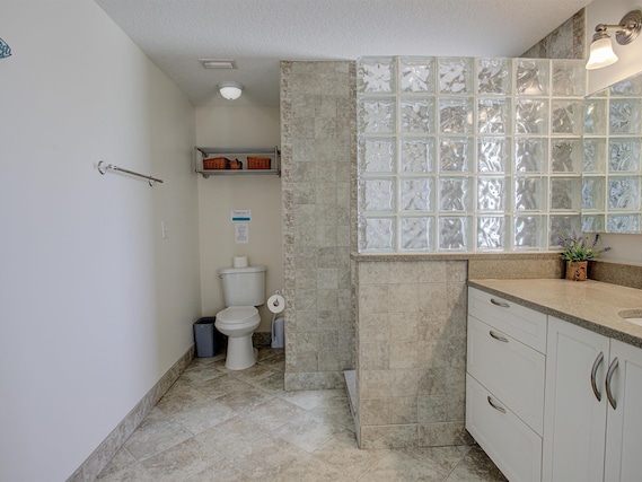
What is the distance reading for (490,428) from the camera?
1482 mm

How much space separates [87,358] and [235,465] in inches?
35.7

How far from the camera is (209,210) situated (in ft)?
10.5

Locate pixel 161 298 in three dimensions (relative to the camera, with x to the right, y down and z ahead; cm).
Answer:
(-117, 43, 233)

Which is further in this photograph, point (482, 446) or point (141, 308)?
point (141, 308)

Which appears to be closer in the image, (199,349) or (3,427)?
(3,427)

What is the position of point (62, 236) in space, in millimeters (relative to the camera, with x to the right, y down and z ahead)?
(-1130, -19, 1385)

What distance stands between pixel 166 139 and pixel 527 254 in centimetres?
258

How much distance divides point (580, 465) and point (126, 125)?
263cm

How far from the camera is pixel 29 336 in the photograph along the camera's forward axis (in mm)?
1210

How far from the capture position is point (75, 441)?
1423mm

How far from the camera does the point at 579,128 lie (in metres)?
1.67

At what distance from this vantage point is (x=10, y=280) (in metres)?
1.14

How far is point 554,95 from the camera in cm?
166

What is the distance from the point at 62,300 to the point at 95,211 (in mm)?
468

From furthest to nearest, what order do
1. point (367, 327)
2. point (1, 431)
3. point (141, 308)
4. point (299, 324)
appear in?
point (299, 324) → point (141, 308) → point (367, 327) → point (1, 431)

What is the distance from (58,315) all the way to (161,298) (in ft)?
3.24

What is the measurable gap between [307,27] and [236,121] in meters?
1.50

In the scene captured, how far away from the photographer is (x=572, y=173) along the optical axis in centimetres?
168

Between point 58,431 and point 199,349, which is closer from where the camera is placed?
point 58,431

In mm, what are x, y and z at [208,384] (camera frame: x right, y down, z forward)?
(-882, 1121, 2465)

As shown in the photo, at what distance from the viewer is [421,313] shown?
1.69 m

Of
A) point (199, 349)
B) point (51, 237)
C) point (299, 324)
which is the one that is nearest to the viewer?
point (51, 237)
